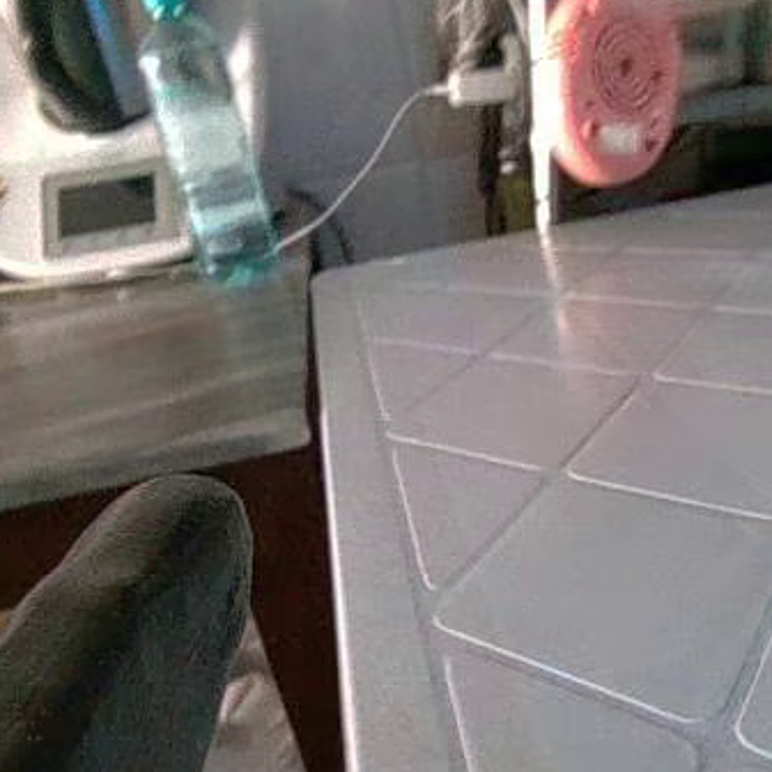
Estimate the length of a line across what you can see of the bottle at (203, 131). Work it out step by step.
Physical size ≈ 6.3 cm
Edge pixels: (163, 144), (242, 120)
Size in the image = √((242 - 163)² + (144 - 120)²) = 83 px
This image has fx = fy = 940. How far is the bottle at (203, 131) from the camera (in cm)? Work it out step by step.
Depth = focal length · physical size / size in the image = 940 · 6.3 / 83 = 71.3 cm
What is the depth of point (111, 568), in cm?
7.8
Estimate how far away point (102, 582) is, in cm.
7.6
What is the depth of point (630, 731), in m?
0.25
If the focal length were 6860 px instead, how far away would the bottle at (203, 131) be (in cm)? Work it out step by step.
Depth = focal length · physical size / size in the image = 6860 · 6.3 / 83 = 520.7 cm
